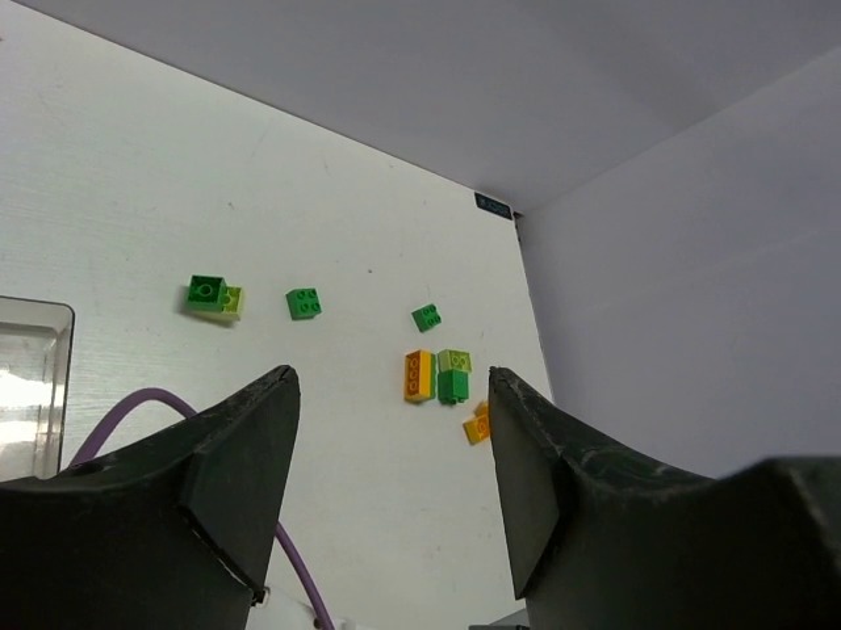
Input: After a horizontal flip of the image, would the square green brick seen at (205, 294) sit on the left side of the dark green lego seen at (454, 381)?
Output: No.
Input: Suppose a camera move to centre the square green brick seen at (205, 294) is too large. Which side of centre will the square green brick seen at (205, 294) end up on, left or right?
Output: Right.
